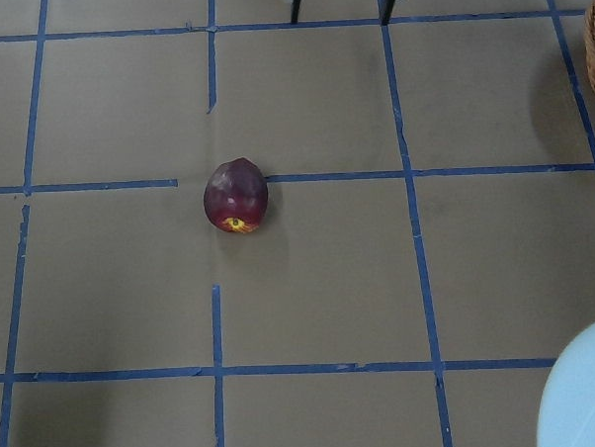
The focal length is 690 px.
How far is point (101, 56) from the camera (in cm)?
97.8
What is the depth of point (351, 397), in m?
0.769
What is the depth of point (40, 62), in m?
0.980
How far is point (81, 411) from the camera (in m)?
0.776
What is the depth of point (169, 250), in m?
0.848
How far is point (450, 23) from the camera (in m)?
0.963
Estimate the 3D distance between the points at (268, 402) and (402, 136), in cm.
38.2
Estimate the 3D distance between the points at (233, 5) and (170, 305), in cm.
44.7
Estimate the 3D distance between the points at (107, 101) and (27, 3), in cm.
21.9
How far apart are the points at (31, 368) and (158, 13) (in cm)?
52.1
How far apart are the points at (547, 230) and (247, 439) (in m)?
0.437
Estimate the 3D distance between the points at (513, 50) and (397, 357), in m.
0.460
